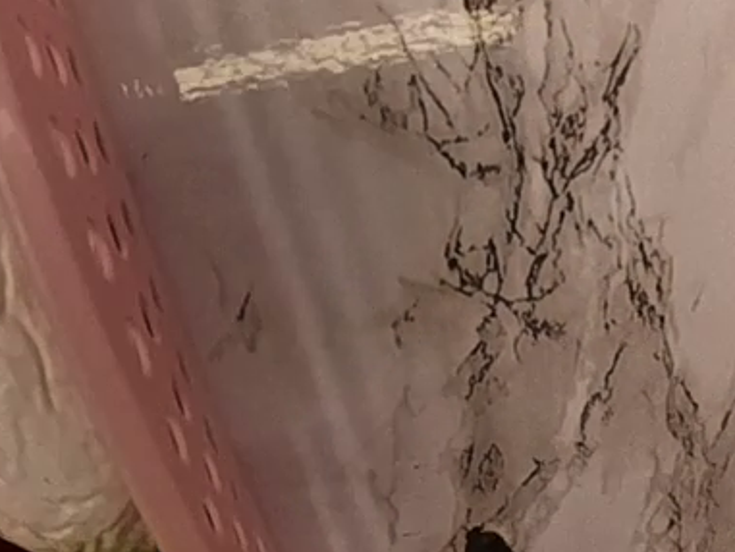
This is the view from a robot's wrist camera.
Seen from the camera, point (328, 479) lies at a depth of 15.9cm.
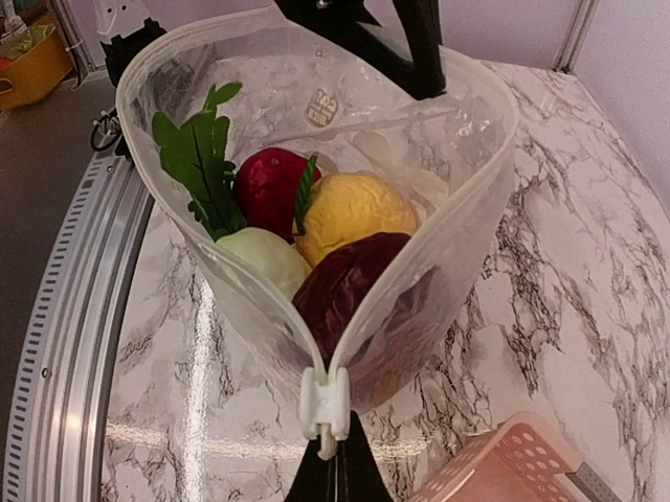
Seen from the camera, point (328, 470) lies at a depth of 6.7cm.
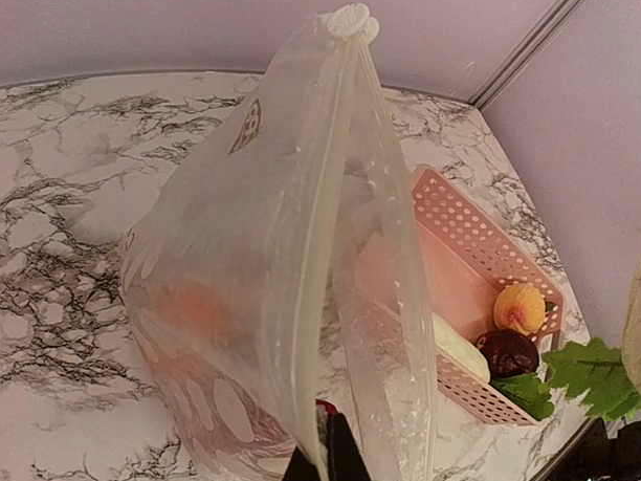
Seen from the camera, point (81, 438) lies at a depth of 22.7cm.
